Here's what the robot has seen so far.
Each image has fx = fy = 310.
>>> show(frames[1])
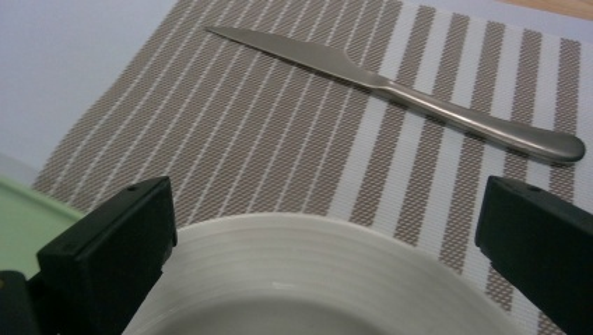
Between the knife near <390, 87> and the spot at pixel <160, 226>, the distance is one hundred forty-five millimetres.
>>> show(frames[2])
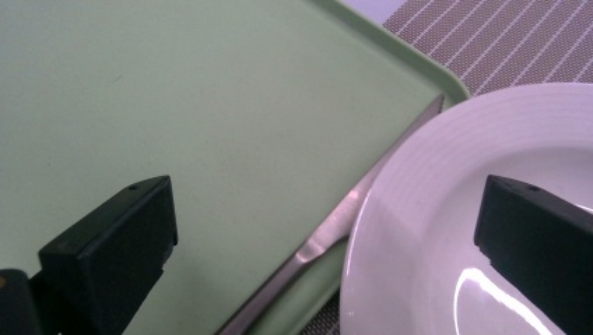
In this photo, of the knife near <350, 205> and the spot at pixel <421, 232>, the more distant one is the knife near <350, 205>.
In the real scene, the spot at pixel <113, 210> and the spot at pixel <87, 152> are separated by one hundred fifty millimetres, point to point.
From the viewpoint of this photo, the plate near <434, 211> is one hundred thirty-seven millimetres away.
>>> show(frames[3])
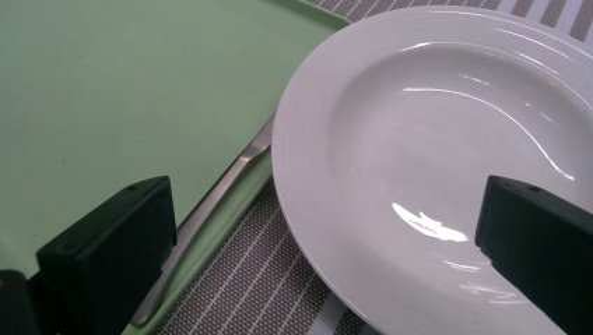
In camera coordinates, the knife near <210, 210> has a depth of one hundred eighty-five millimetres.
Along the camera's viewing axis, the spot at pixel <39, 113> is two hundred twenty millimetres out.
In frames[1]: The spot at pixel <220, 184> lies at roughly one hundred fifty-nine millimetres from the camera.
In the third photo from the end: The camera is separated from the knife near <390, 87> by one hundred seventy-five millimetres.
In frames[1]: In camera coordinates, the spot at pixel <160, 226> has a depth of eighty-one millimetres.
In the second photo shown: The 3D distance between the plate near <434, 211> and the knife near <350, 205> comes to forty-four millimetres.
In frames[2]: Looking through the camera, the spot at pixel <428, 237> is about one hundred thirty-eight millimetres away.
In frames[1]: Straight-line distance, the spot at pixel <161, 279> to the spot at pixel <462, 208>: one hundred thirty-nine millimetres.
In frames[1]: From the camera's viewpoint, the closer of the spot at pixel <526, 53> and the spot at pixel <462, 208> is the spot at pixel <462, 208>.
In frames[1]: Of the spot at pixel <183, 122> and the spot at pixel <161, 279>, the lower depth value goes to the spot at pixel <161, 279>.
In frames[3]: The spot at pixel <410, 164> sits one hundred eighty-five millimetres from the camera.
